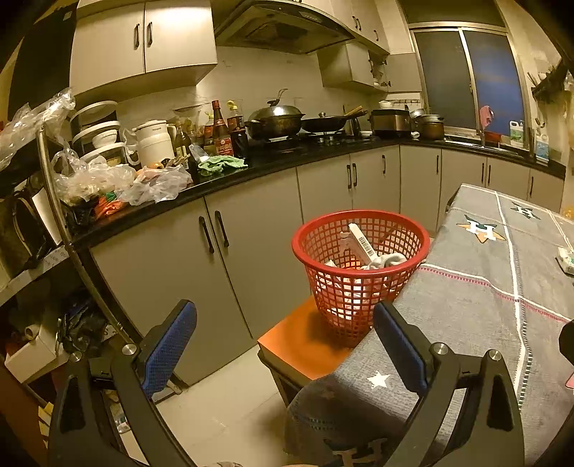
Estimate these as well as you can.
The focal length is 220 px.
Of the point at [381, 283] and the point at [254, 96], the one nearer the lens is the point at [381, 283].
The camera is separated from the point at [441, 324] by 15.3 centimeters.
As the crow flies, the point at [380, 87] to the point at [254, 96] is 132.9 centimeters.
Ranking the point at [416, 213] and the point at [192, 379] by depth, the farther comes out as the point at [416, 213].
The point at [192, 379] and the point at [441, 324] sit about 99.4 centimeters from each other.
